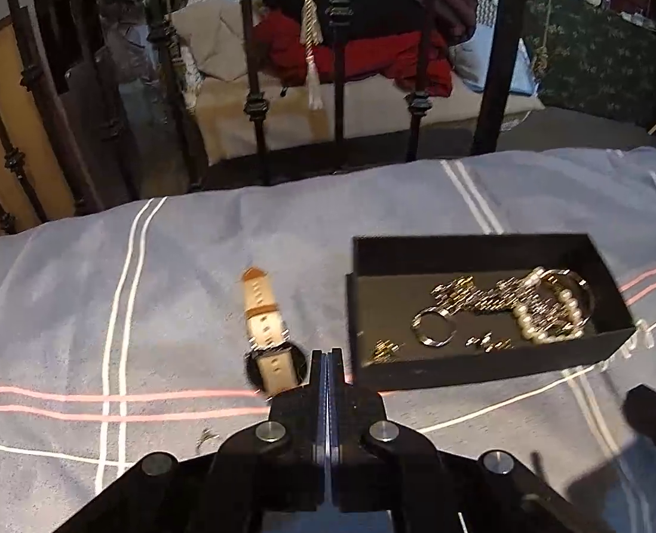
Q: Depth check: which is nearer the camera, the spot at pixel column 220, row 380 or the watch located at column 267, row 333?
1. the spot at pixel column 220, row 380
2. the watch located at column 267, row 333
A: 2
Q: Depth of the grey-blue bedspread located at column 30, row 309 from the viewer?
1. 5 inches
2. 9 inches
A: 2
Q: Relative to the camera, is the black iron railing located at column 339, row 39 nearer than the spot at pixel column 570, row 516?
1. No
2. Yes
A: 1
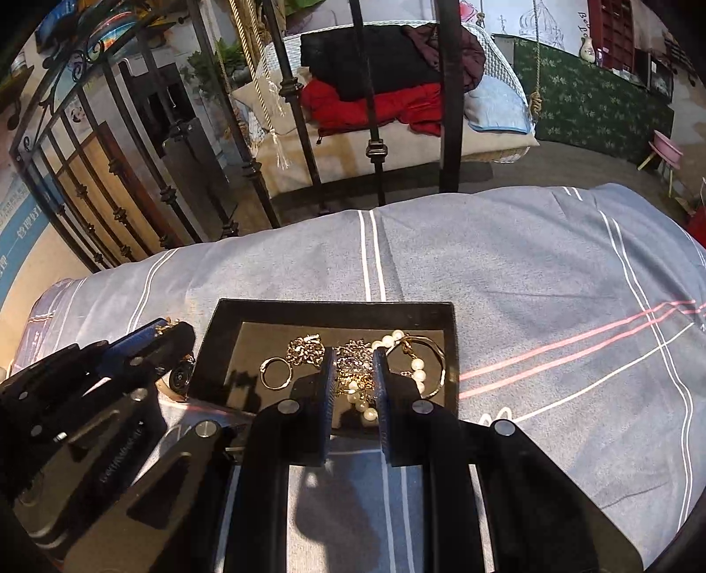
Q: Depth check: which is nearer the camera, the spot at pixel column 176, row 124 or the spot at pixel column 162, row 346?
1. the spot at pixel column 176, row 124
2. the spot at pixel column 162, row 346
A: 2
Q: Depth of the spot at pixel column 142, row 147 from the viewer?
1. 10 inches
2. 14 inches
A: 2
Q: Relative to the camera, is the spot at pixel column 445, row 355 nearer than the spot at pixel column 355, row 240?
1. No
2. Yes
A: 2
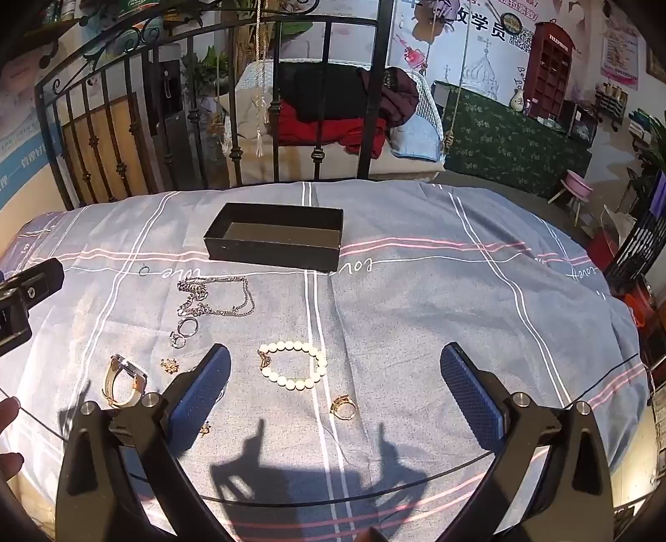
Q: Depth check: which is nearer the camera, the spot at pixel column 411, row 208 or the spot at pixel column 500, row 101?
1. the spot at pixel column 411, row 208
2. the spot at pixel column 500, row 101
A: 1
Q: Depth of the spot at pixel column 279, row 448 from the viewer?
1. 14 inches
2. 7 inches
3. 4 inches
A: 2
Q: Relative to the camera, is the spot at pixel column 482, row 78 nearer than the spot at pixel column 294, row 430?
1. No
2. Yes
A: 1
